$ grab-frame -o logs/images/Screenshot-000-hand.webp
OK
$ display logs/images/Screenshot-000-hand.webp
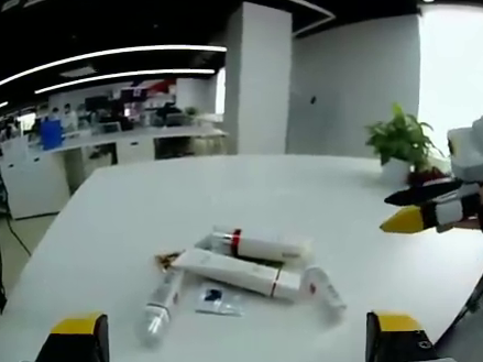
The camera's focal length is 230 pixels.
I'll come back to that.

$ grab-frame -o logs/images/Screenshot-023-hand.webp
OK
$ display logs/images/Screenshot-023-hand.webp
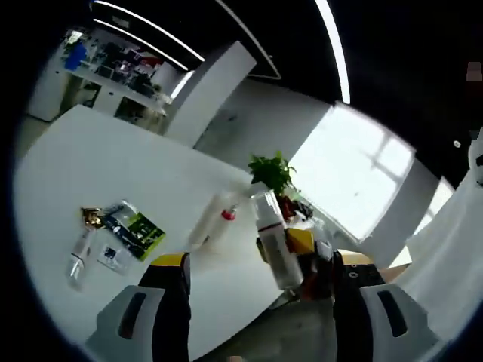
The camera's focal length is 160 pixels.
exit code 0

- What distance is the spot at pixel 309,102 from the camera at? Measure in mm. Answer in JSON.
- {"result_mm": 2554}
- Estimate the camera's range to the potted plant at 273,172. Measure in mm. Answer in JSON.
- {"result_mm": 1091}
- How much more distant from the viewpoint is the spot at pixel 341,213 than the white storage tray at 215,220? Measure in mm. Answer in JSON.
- {"result_mm": 1718}
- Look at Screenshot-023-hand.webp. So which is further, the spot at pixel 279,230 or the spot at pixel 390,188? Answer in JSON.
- {"result": "spot at pixel 390,188"}
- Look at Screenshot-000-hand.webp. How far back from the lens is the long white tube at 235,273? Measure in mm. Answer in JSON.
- {"result_mm": 306}
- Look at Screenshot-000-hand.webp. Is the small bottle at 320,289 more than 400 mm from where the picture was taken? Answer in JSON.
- {"result": false}
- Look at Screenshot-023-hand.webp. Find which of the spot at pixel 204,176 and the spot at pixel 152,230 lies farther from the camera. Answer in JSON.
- {"result": "spot at pixel 204,176"}
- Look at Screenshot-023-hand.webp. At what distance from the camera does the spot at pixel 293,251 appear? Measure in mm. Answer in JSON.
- {"result_mm": 169}
